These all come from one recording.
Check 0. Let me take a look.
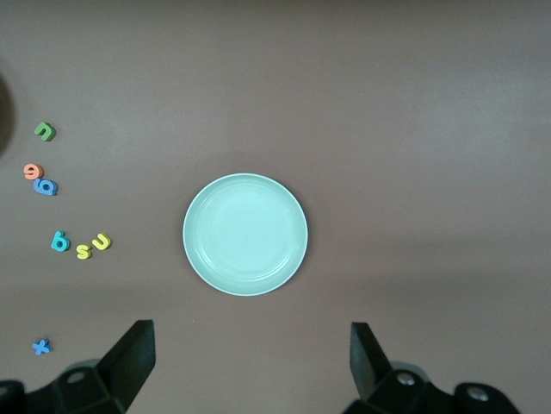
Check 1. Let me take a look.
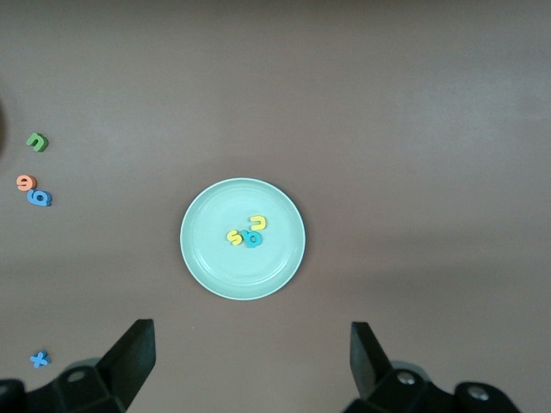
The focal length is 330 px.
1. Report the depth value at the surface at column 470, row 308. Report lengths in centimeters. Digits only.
57.1
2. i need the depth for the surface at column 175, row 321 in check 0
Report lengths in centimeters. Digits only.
57.8
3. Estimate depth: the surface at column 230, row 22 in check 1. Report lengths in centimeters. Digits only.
52.0
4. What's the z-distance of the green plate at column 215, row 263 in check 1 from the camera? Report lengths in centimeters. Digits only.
55.6
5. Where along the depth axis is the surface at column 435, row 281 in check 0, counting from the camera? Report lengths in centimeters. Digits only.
56.0
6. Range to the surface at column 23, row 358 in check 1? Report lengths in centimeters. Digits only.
58.1
